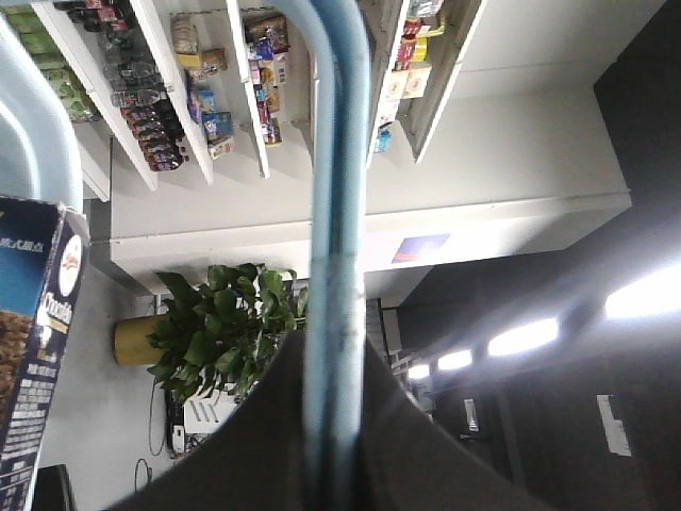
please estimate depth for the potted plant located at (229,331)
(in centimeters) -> About 303.0 centimeters.
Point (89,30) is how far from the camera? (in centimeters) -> Roughly 193.7 centimeters.
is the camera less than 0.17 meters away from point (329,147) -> Yes
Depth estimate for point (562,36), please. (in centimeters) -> 283.6 centimeters or so.
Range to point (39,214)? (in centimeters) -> The camera is 18.8 centimeters from point (39,214).
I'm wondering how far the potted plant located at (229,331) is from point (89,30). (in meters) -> That's roughly 1.734 meters.
